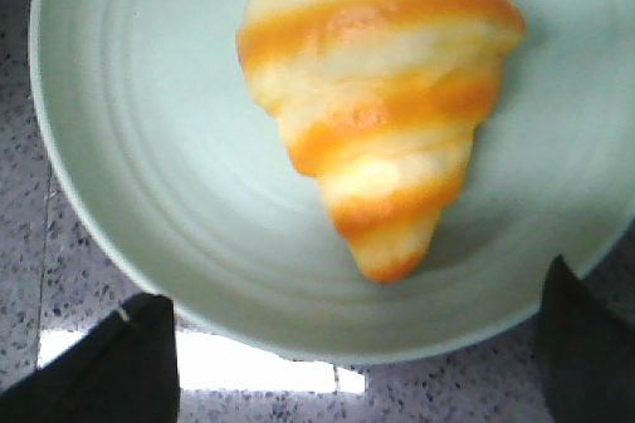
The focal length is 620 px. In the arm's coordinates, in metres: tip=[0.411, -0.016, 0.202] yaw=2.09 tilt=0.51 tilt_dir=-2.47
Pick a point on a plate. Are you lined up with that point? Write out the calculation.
Plate: at (172, 167)
Going straight down, the gripper lands at: (376, 303)
Error right in the picture ≈ -0.066 m
Error up in the picture ≈ 0.045 m
Picture right, in the arm's axes = (cos(yaw), sin(yaw)) = (cos(2.09), sin(2.09)) = (-0.496, 0.868)
Picture up, in the arm's axes = (-sin(yaw), cos(yaw)) = (-0.868, -0.496)
Move = error right × picture right + error up × picture up = -0.066 × (-0.496, 0.868) + 0.045 × (-0.868, -0.496) = (-0.006, -0.080) m
Target = tip + move = (0.411, -0.016) + (-0.006, -0.080) = (0.405, -0.096) m
Distance to move = √((-0.006)² + (-0.080)²) = 0.080 m
Lined up (within 0.02 m)? 0.080 ≥ 0.02, so no
